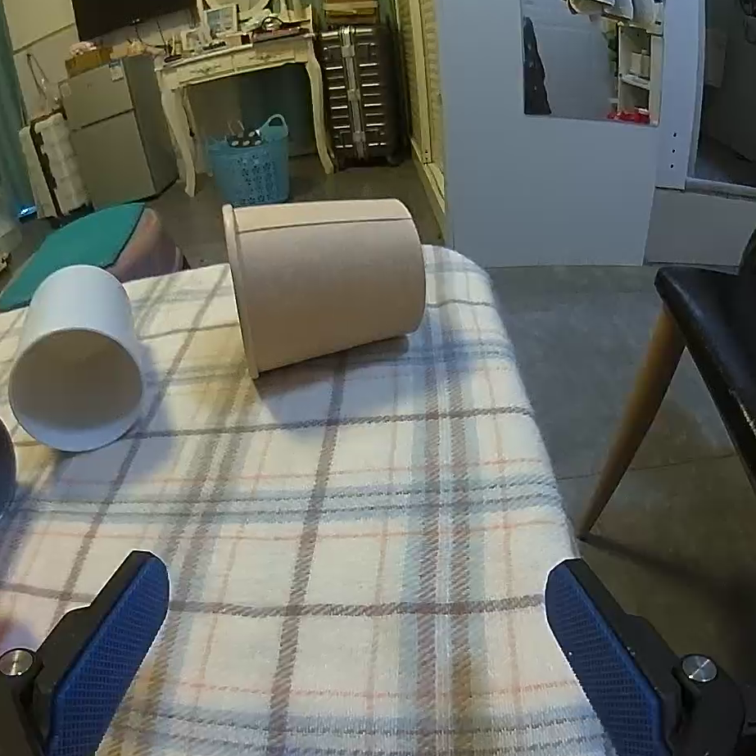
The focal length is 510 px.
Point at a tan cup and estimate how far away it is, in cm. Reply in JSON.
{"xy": [325, 276], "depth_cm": 21.1}
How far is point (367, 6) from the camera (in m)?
1.665
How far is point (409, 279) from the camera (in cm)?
22.4
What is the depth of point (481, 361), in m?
0.245
